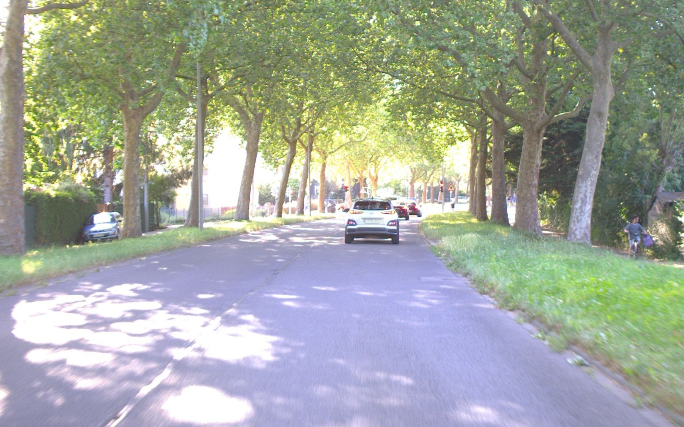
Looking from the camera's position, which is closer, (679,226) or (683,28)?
(683,28)

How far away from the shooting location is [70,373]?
10881mm

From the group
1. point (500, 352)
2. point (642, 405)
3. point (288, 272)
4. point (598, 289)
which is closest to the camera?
point (642, 405)

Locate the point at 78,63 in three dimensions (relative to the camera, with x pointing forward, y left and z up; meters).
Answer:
(37.45, 7.79, 4.42)

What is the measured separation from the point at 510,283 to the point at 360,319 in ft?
15.8

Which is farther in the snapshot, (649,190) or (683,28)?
(649,190)

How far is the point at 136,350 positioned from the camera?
12.4 meters

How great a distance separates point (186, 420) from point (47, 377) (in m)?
2.48

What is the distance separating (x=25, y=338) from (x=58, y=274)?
31.1ft

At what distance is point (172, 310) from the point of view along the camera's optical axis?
16950 mm

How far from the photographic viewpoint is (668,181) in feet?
172

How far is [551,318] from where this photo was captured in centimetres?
1517

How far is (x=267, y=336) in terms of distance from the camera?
45.2ft

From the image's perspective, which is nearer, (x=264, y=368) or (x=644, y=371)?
(x=644, y=371)

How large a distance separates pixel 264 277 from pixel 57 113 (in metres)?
21.2

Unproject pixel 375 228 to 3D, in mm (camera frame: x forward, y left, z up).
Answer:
(41244, -1073, -500)

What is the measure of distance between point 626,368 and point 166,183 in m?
67.9

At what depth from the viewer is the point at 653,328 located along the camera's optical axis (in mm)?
12752

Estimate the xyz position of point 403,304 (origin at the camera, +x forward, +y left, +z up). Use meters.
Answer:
(18.15, -0.87, -1.30)

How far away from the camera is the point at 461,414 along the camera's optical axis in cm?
895

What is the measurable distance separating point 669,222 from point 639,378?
123 feet

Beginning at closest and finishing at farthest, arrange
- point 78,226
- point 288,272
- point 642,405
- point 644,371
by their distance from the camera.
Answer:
point 642,405
point 644,371
point 288,272
point 78,226

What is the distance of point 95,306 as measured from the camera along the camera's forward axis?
57.1 ft
